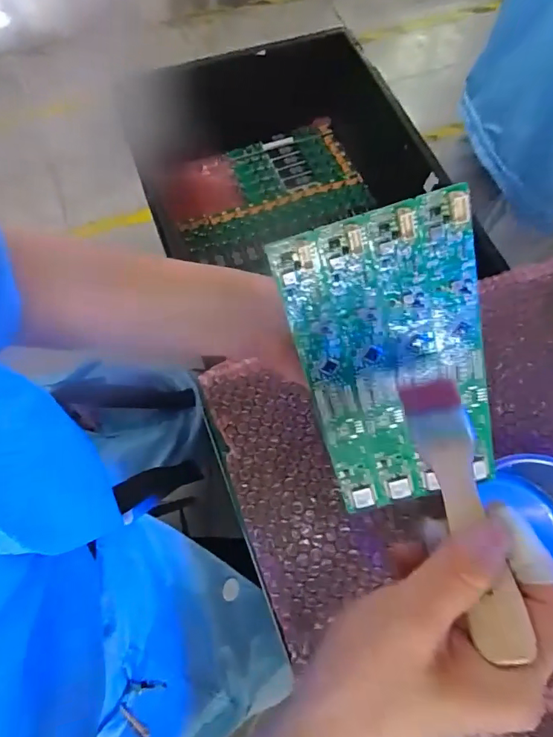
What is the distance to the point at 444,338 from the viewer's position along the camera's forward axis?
271 millimetres

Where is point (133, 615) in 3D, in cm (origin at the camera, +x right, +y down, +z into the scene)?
(-11.9, 20.5, 38.9)

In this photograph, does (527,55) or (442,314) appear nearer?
(442,314)

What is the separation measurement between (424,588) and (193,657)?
0.331 meters

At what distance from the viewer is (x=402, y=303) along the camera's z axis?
0.258 metres

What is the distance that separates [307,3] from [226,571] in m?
2.302

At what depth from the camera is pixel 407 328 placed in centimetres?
26.6

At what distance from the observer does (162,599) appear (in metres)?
0.421

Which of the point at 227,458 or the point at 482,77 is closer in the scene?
the point at 227,458

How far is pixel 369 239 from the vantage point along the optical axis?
23.9 centimetres

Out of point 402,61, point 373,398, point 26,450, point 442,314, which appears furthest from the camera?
point 402,61

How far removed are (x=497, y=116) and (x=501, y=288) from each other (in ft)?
1.829

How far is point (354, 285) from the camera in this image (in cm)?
25.1

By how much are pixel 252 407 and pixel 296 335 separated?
0.166 meters

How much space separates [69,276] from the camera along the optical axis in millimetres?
308

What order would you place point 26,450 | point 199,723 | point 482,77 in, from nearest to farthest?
1. point 26,450
2. point 199,723
3. point 482,77

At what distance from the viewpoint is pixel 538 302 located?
1.612ft

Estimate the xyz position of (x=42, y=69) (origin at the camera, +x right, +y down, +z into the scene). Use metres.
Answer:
(-0.867, -1.110, 1.705)

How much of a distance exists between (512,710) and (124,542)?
305 mm

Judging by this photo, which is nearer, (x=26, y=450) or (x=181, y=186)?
(x=26, y=450)

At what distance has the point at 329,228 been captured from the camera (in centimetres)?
23.6

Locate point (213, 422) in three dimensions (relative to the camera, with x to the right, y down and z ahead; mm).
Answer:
(-55, 47, 409)

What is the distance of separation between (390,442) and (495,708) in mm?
157
